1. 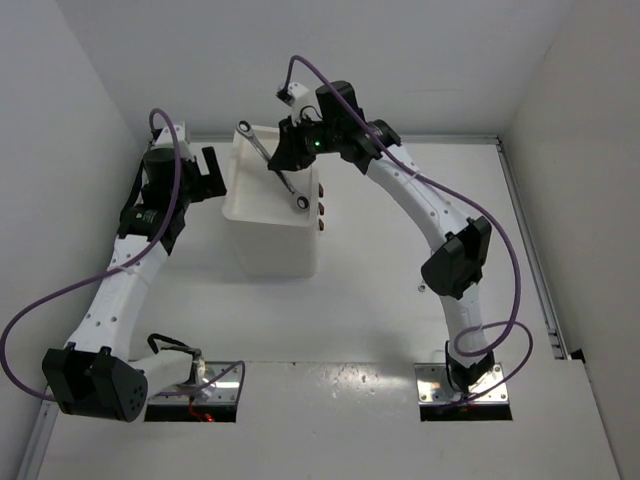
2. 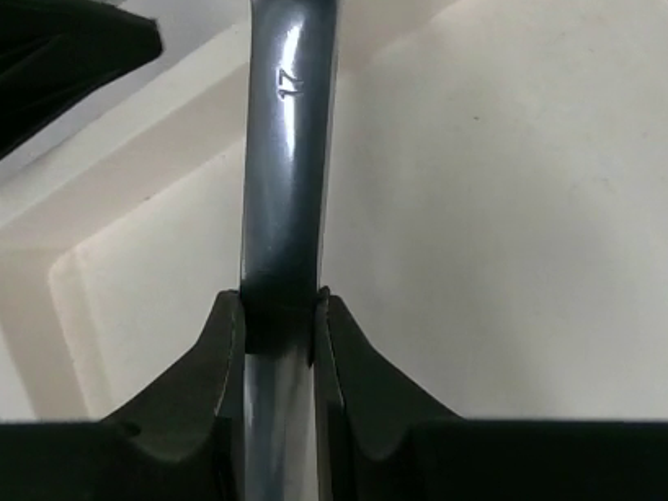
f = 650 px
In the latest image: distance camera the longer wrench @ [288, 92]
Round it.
~12 cm
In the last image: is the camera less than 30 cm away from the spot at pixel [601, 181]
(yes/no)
Yes
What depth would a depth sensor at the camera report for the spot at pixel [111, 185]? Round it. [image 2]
~22 cm
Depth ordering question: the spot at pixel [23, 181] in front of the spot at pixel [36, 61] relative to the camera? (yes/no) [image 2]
No
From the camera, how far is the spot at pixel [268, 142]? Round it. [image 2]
~12 cm
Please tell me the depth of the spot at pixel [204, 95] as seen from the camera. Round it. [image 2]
~20 cm
